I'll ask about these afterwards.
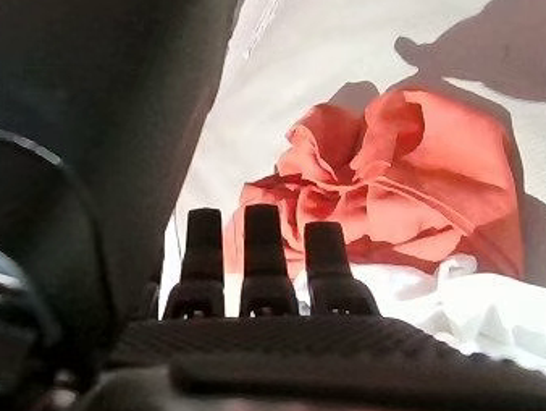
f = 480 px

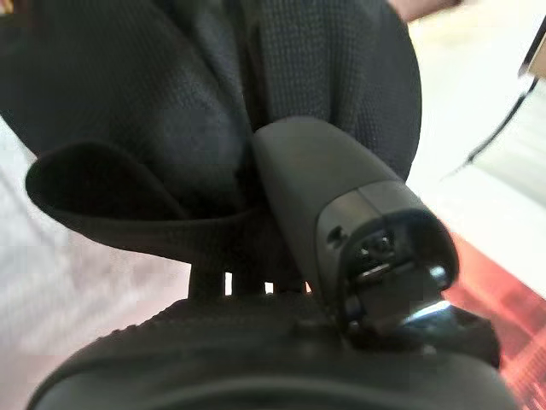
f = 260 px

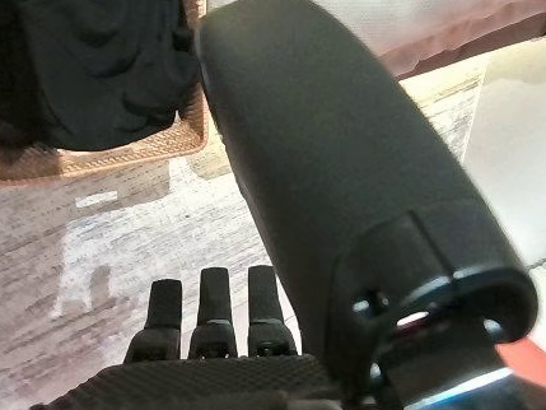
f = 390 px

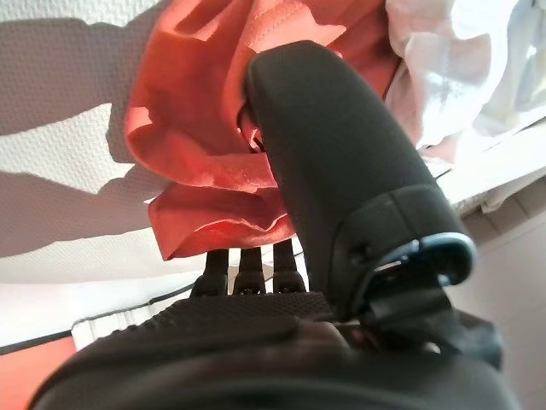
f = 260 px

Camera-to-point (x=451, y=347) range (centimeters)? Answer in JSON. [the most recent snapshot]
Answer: {"result_cm": 4.7}
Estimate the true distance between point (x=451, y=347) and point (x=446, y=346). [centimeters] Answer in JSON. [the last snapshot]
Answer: {"result_cm": 0.1}
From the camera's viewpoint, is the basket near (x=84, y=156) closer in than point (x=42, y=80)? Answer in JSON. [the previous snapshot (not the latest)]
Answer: {"result": false}
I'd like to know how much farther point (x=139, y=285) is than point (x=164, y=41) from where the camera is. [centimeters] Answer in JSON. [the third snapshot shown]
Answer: {"result_cm": 35.2}
